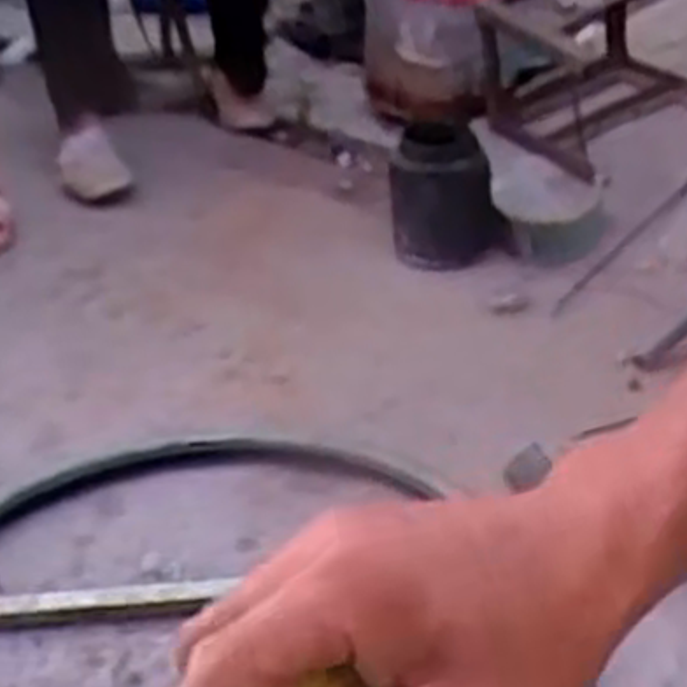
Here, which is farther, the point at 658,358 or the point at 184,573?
the point at 658,358

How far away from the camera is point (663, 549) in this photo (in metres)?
0.37

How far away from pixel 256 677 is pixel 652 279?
140.3 cm

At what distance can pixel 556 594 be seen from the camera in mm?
352

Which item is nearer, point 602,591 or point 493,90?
point 602,591

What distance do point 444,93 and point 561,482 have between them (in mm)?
2006

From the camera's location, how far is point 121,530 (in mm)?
1303

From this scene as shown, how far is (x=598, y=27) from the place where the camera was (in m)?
2.50

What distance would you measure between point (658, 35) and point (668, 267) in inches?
24.01

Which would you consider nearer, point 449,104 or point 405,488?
point 405,488

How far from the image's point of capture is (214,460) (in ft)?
4.59

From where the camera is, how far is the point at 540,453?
1.32m

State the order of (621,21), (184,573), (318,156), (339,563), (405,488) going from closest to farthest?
(339,563)
(184,573)
(405,488)
(621,21)
(318,156)

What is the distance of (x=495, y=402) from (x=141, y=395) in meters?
0.41

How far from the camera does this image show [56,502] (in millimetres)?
1349

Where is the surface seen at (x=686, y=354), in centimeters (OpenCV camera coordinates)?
(40.0, 1.3, 152.8)

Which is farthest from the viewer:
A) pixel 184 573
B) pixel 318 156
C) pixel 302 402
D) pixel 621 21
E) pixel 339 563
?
pixel 318 156

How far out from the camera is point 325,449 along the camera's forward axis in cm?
141.9

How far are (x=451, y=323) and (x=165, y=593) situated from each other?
565 millimetres

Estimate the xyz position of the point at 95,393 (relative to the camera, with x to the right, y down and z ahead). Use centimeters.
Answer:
(-28.5, 5.8, 158.1)

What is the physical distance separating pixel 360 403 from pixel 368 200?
70.3cm

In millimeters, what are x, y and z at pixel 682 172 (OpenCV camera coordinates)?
(500, -253, 1939)

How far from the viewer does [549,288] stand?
169.5 cm
